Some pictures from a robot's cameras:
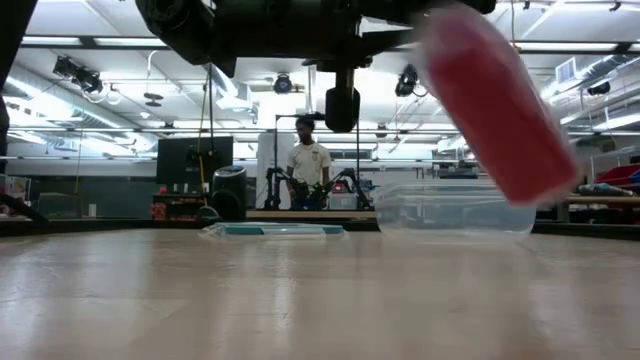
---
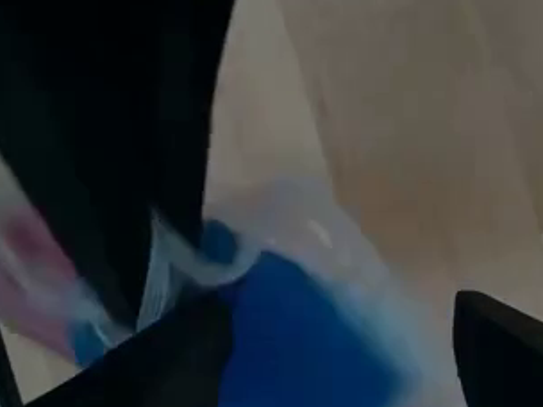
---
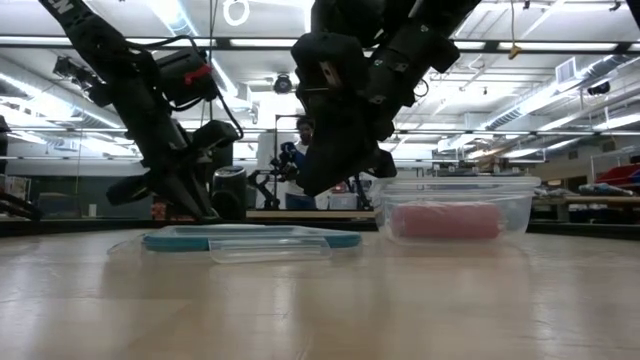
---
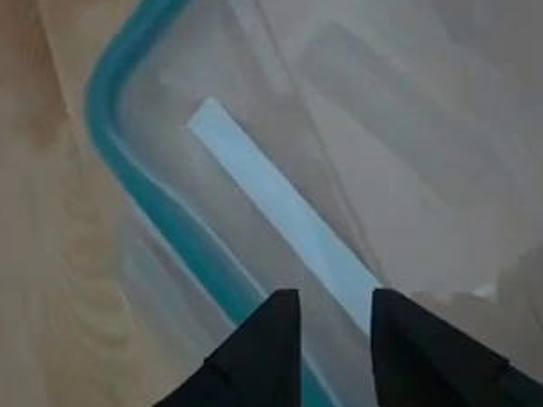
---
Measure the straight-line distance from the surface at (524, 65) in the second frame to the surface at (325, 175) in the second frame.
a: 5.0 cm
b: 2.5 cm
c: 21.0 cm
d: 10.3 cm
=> d: 10.3 cm
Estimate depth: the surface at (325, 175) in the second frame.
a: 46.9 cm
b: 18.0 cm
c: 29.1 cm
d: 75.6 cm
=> c: 29.1 cm
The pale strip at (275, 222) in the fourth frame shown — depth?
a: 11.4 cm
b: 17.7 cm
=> b: 17.7 cm
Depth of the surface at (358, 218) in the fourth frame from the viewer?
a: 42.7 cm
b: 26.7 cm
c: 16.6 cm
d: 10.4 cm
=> c: 16.6 cm
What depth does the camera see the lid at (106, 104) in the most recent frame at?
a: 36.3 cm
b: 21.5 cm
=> b: 21.5 cm
